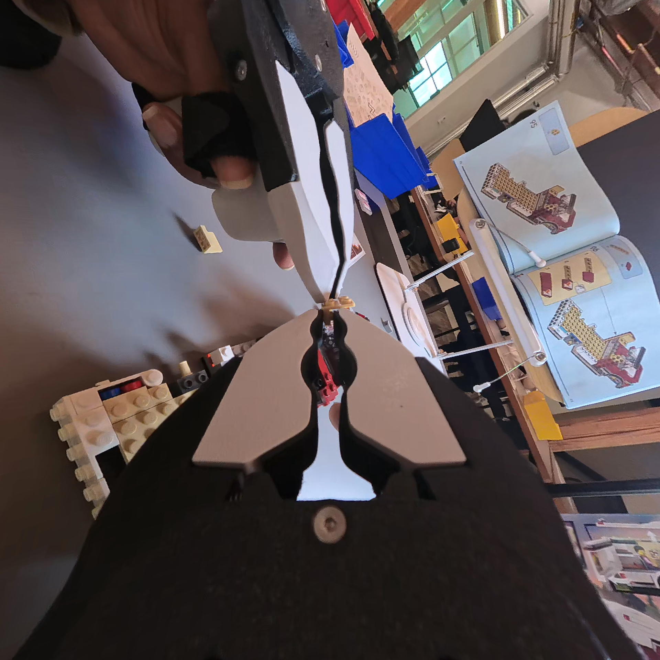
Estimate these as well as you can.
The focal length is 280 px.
Tell me which of the spot at (443, 21) and the spot at (470, 350) is more distant from the lens.
The spot at (443, 21) is further.
Does the spot at (527, 203) or the spot at (392, 201) sit farther from the camera?
the spot at (392, 201)
How far from the camera would you say the spot at (472, 333) is in metres?
About 1.69 meters.
Next, the distance between the spot at (73, 342) and the spot at (443, 21). Answer in metres.
roughly 7.09 meters
Can you measure the spot at (552, 406) to the spot at (472, 333) in metres?
Around 1.63 meters, point to point.
ok so the spot at (552, 406) and the spot at (73, 342), which one is further away from the camera in this shot
It's the spot at (552, 406).
